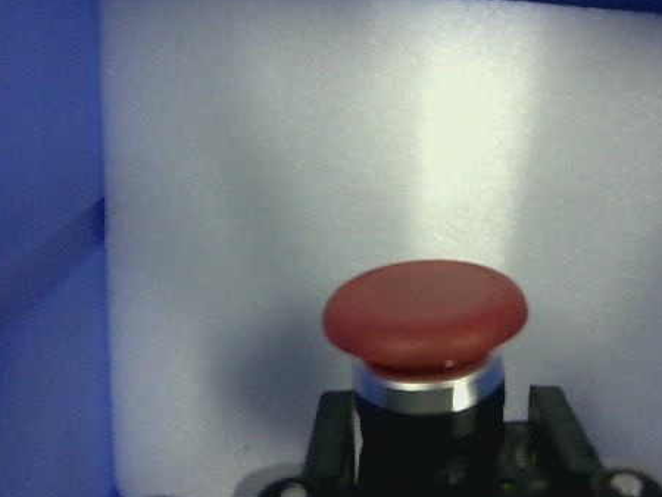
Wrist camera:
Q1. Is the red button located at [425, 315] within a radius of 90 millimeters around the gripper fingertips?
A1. yes

